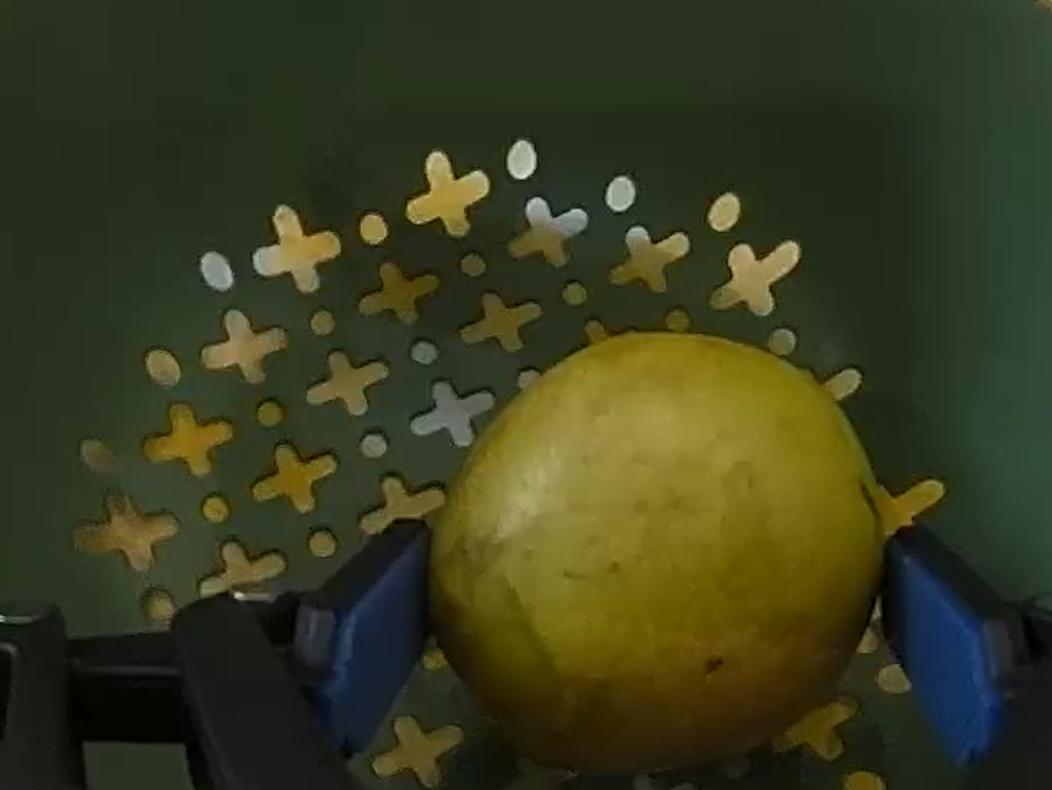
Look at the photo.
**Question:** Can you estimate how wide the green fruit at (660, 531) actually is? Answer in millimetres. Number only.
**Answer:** 56

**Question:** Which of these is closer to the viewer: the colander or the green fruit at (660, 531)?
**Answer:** green fruit

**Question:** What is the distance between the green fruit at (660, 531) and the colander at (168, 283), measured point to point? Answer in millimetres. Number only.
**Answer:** 108

